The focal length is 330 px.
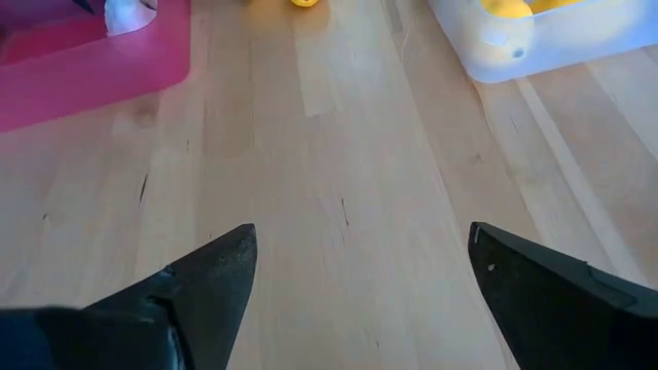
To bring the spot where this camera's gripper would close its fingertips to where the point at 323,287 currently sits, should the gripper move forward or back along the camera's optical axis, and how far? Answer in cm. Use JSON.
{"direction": "forward", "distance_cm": 11.0}

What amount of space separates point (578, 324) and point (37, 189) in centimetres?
38.7

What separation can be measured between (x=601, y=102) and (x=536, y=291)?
25.6cm

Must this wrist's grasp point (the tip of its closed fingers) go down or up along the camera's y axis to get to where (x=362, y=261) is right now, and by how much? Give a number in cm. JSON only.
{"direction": "down", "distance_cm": 3.3}

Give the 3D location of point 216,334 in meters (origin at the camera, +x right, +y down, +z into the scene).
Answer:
(-0.026, 0.036, 0.079)

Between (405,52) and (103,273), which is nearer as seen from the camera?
(103,273)

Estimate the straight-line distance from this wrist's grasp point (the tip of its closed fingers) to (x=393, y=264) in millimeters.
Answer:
120

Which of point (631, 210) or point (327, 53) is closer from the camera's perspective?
point (631, 210)

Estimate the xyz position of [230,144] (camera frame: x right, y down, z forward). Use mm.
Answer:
(-83, -34, 287)

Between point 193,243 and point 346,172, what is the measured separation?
0.126 meters

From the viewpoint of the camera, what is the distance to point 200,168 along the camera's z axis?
0.281 meters

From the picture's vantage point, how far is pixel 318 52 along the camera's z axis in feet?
1.069

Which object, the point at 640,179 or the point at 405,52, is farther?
the point at 405,52

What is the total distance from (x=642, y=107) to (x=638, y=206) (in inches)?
3.33

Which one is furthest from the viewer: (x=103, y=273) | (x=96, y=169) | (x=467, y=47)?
(x=96, y=169)

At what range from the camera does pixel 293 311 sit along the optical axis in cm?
21.5

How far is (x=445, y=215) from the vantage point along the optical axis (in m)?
0.230

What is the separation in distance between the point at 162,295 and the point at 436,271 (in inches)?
7.23

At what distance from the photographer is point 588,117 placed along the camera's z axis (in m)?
0.248

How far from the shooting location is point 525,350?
3.12 inches

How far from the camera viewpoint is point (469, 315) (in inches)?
7.81

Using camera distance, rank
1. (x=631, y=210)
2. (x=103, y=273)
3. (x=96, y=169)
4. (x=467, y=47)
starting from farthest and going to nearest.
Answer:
(x=96, y=169), (x=467, y=47), (x=103, y=273), (x=631, y=210)

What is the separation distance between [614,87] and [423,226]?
0.191 m

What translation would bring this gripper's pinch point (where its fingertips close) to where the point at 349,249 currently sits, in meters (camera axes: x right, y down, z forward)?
(0.004, 0.026, 0.120)

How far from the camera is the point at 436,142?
0.846ft

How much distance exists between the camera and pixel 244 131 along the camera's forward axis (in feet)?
0.961

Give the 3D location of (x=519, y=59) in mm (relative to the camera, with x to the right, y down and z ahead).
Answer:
(148, -96, 257)
